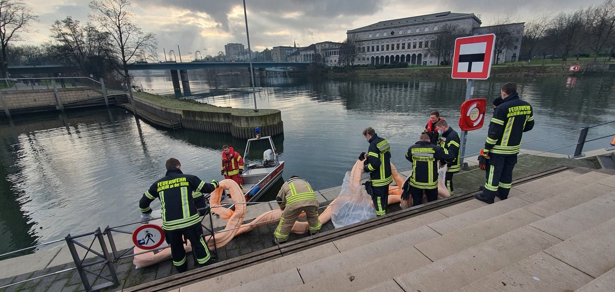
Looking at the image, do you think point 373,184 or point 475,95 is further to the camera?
point 475,95

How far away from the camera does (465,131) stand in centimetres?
674

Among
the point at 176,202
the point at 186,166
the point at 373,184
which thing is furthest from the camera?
the point at 186,166

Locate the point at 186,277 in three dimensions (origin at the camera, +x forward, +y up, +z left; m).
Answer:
(3.59, -1.85, 1.70)

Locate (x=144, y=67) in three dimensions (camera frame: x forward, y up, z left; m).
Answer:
(63.11, 19.10, 39.74)

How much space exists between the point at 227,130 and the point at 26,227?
1283 cm

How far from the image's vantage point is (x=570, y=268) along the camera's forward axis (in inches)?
88.9

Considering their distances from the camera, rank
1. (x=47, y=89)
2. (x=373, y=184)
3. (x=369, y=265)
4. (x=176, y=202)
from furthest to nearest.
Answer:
(x=47, y=89), (x=373, y=184), (x=176, y=202), (x=369, y=265)

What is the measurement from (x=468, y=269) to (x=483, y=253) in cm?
36

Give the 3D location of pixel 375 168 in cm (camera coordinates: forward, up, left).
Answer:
(510, -45, -136)

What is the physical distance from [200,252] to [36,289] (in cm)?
271

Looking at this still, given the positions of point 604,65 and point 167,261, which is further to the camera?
point 604,65

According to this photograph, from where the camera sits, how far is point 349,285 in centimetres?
259

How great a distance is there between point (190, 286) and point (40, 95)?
47118 millimetres

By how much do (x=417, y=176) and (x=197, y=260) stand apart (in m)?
4.39

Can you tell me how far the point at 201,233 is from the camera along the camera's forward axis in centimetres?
450

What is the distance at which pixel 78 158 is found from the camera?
53.7 ft

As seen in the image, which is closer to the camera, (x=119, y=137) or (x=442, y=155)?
(x=442, y=155)

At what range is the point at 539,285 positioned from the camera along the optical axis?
82.4 inches

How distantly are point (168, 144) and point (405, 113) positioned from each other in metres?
20.6

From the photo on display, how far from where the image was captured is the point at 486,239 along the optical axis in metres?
3.19

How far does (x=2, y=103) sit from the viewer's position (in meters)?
31.2

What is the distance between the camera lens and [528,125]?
462cm
